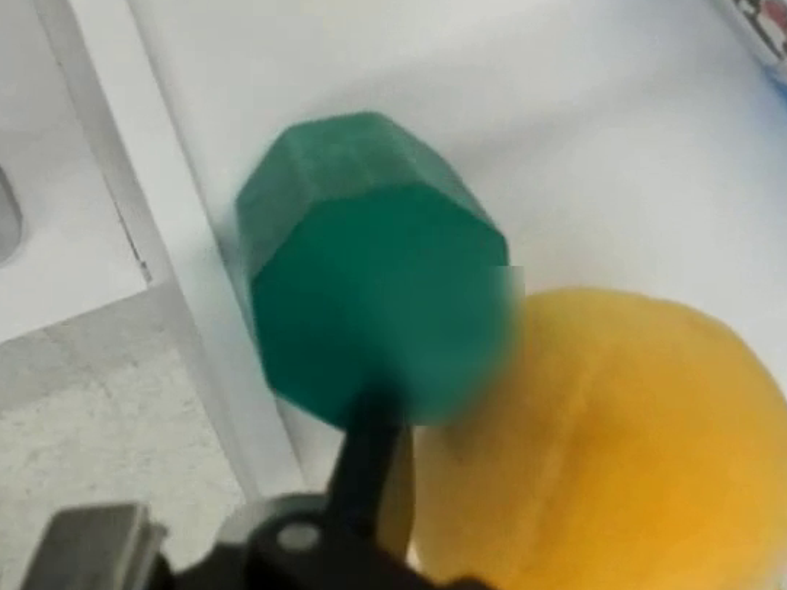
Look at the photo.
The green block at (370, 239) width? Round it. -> 0.04 m
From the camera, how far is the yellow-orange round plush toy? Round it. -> 0.16 m
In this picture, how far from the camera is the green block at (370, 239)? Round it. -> 0.14 m
